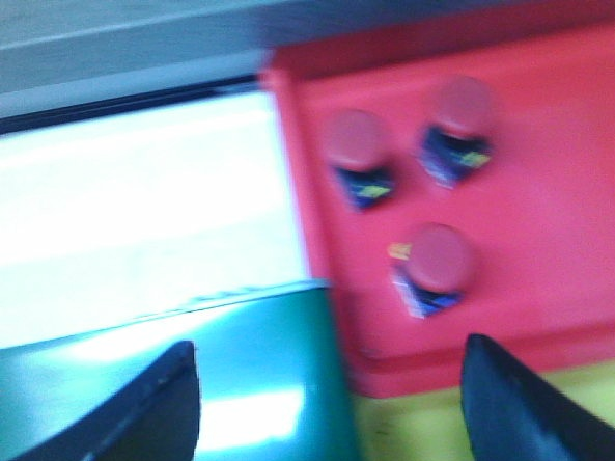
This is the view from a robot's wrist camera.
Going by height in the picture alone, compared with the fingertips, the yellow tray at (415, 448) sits lower.
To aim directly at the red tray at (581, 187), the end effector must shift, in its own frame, down.
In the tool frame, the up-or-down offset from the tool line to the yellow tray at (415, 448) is 16.0 centimetres down.
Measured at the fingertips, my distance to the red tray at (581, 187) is 30.8 centimetres.
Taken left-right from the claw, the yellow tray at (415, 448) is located 4.9 centimetres to the right.
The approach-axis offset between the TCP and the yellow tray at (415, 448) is 15.2 centimetres.
